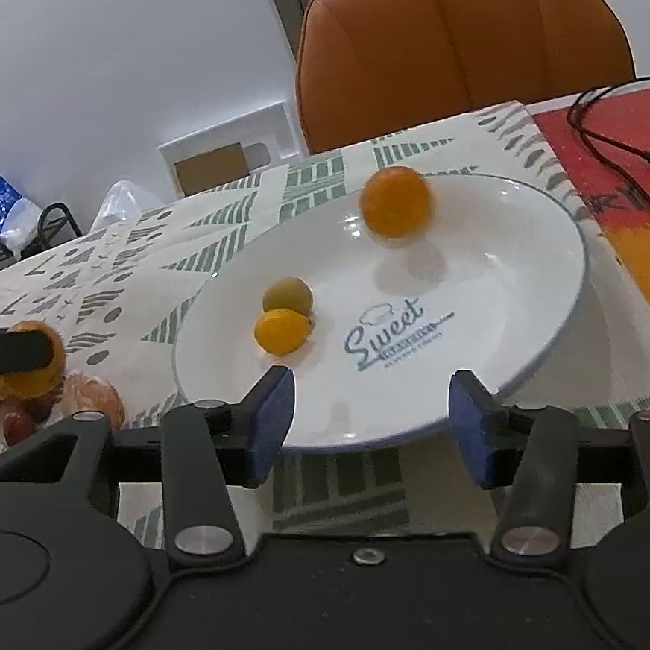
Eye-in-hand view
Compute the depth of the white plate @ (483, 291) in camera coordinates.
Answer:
28.0 centimeters
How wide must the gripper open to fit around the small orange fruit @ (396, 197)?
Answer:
4.1 centimeters
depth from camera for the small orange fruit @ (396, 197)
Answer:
31.2 centimeters
